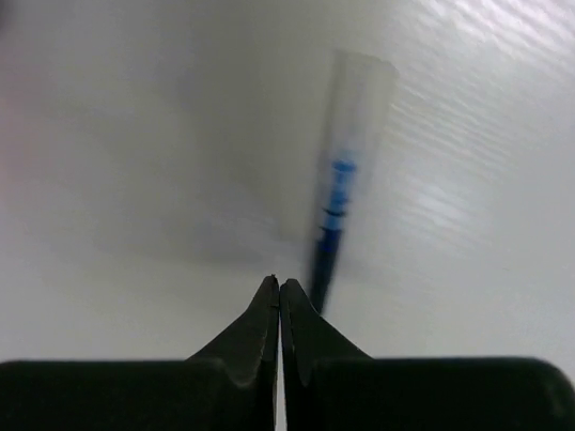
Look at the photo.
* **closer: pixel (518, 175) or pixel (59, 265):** pixel (518, 175)
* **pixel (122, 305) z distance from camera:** 0.198 m
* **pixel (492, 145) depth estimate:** 0.131 m
